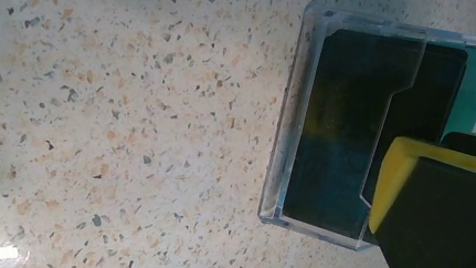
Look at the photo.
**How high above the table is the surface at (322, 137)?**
Its height is 17 mm.

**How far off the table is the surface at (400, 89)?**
Its height is 42 mm.

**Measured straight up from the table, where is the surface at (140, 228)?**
Its height is 0 mm.

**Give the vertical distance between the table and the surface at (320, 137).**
It's 16 mm up.

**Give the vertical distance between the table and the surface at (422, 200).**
Its height is 72 mm.

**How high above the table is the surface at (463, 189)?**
It's 82 mm up.

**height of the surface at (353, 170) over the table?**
It's 33 mm up.

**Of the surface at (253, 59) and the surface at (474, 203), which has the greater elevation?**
The surface at (474, 203) is higher.

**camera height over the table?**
It's 103 mm up.

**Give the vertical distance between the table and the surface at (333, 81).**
Its height is 16 mm.

